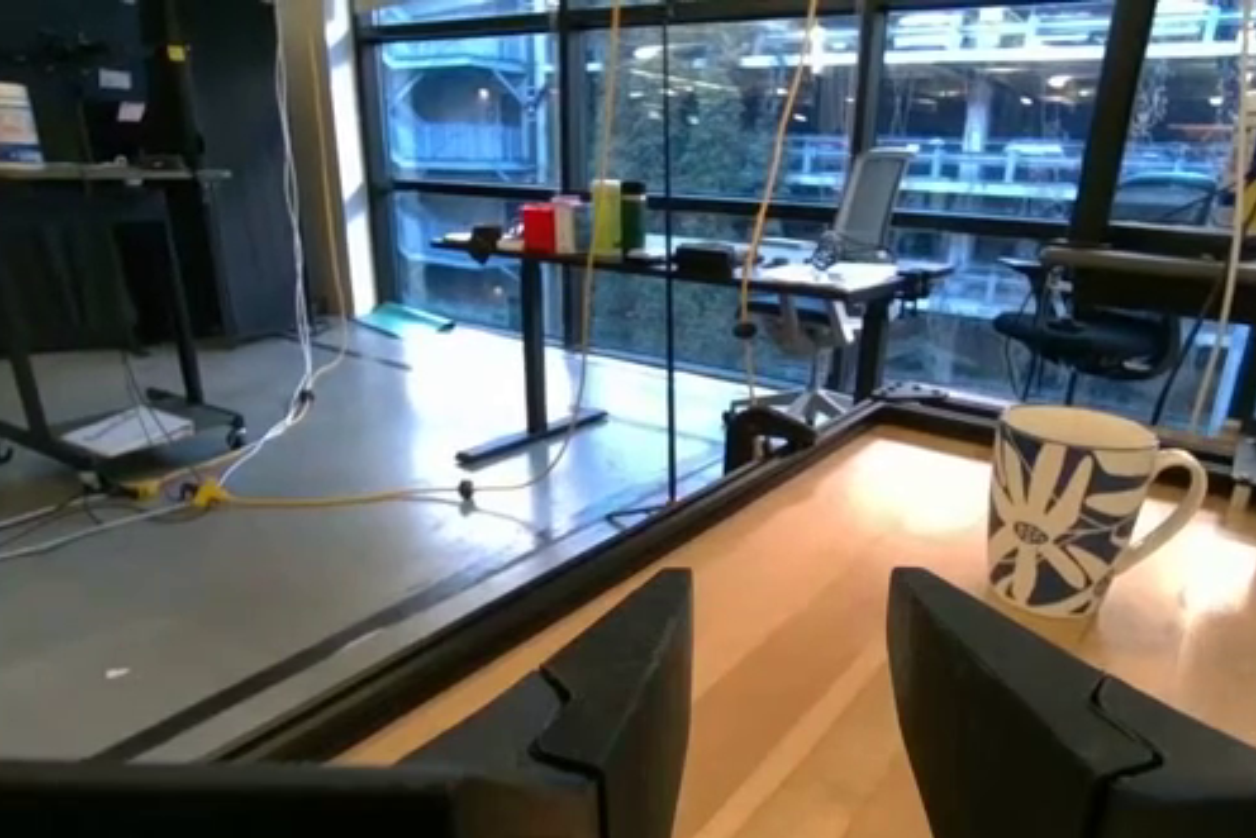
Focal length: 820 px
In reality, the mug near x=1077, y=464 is 11.2cm wide.
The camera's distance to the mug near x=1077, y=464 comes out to 43.6cm.
